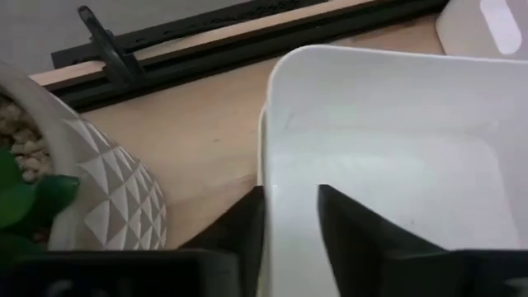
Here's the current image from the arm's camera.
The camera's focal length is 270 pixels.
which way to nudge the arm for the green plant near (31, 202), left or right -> left
